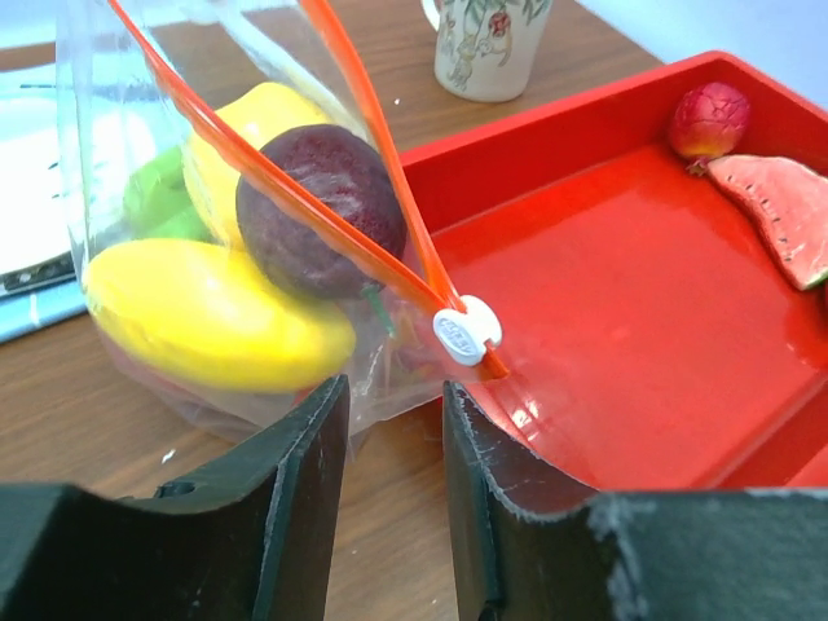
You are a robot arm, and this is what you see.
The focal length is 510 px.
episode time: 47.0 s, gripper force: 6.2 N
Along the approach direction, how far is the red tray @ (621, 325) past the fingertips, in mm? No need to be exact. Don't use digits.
one hundred fifty-six millimetres

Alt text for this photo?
A gripper reaches toward a clear drawstring bag of toy produce beside a red tray.

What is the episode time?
47.0 s

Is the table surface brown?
Yes, the table surface is brown.

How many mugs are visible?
One mug

